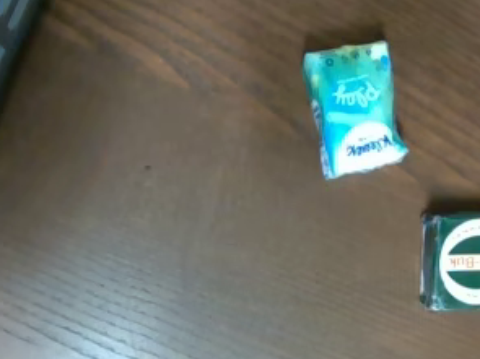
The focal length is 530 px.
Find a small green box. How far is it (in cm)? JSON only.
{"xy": [472, 241], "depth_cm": 34.2}
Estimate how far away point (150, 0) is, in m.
0.323
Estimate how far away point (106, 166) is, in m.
0.325
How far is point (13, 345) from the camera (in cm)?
32.2
